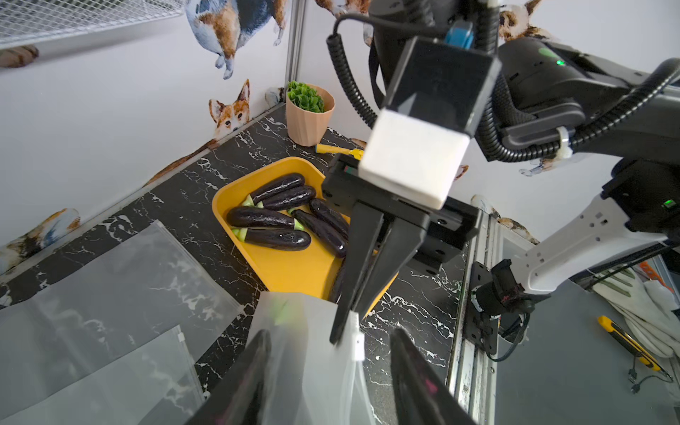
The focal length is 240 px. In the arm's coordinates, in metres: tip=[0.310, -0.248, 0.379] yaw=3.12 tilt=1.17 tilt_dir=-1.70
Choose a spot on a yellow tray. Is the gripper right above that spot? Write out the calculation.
Yellow tray: at (303, 270)
Going straight down, the gripper lands at: (275, 395)
Offset right in the image ~ 0.027 m
Offset up in the image ~ 0.193 m
Image right, in the arm's axes = (cos(yaw), sin(yaw)) = (cos(3.12), sin(3.12)) = (-1.000, 0.022)
Image up, in the arm's axes = (-sin(yaw), cos(yaw)) = (-0.022, -1.000)
Move = offset right * image right + offset up * image up = 0.027 * (-1.000, 0.022) + 0.193 * (-0.022, -1.000) = (-0.031, -0.192) m
Target = tip + move = (0.310, -0.248) + (-0.031, -0.192) = (0.279, -0.440) m
Distance to move = sqrt((-0.031)**2 + (-0.192)**2) = 0.194 m
Lined up (within 0.02 m)? 0.194 >= 0.02, so no
